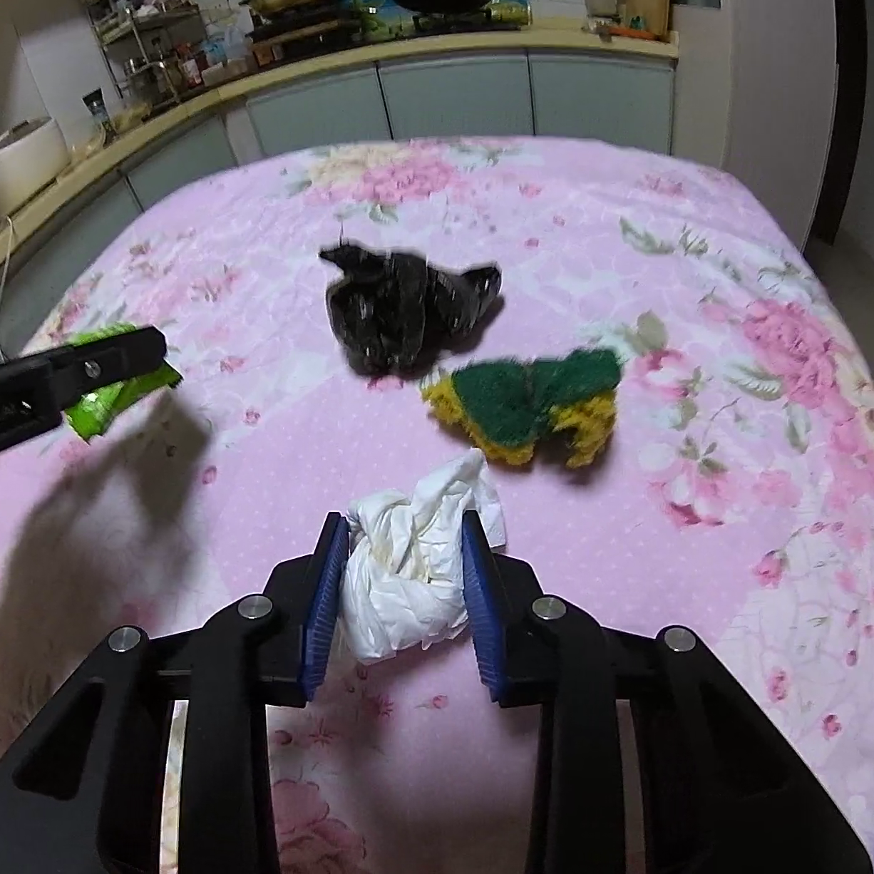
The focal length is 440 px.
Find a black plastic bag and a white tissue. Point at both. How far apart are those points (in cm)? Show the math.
Black plastic bag: pixel (392, 310), depth ~ 17.1 cm
White tissue: pixel (400, 593), depth ~ 10.5 cm
Gap in the image plane ~ 8.7 cm
Depth gap = 17.1 - 10.5 = 6.6 cm
Distance = sqrt(gap in the image plane**2 + depth gap**2) = sqrt(8.7**2 + 6.6**2) = 10.9 cm
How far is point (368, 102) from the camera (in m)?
0.889
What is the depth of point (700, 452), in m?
0.140
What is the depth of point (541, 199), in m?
0.266
